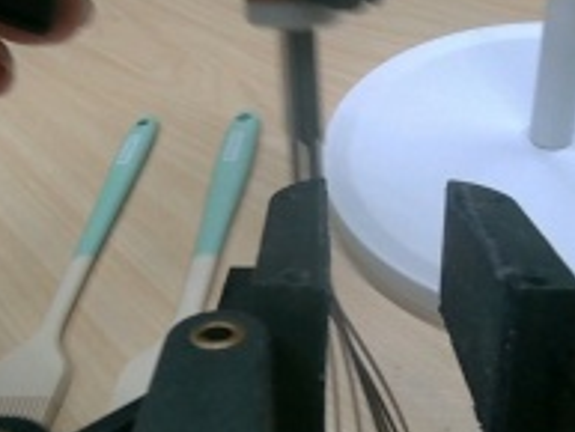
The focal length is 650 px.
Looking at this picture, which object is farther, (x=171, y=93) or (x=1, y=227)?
(x=171, y=93)

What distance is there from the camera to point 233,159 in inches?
12.37

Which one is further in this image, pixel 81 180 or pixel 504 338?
pixel 81 180

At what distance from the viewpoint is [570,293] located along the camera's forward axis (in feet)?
0.22

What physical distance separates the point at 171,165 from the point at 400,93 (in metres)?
0.12

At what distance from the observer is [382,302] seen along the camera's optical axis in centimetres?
24.8

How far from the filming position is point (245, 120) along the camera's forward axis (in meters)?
0.34

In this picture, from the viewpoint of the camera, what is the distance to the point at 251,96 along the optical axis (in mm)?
369

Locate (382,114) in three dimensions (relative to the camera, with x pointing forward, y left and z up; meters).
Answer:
(0.316, -0.047, 0.050)

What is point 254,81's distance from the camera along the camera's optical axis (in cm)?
37.8

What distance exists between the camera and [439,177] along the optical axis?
0.28 m

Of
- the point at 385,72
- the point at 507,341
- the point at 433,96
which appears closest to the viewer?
the point at 507,341

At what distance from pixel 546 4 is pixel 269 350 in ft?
0.72

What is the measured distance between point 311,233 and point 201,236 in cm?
19.9

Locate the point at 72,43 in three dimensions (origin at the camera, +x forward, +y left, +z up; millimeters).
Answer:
(457, 149, 121)

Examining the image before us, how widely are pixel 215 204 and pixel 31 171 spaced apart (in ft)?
0.39

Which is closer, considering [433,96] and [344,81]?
[433,96]

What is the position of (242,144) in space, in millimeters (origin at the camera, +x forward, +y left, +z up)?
(323, 22, 36)

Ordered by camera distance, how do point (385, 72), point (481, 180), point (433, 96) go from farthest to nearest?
point (385, 72), point (433, 96), point (481, 180)

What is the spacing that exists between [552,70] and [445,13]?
0.542ft

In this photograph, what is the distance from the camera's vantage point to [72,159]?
1.156 ft

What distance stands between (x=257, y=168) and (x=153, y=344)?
0.344 feet

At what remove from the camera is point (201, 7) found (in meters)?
0.47
